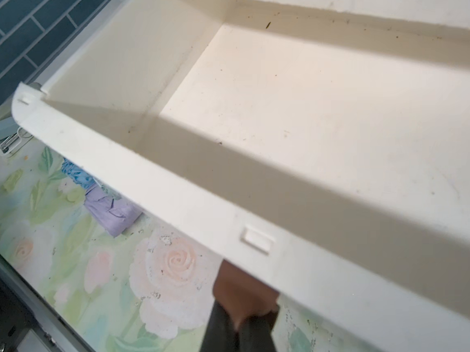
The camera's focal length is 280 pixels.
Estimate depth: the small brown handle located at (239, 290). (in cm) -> about 8.1 cm
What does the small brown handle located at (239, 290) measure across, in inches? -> about 0.7 in
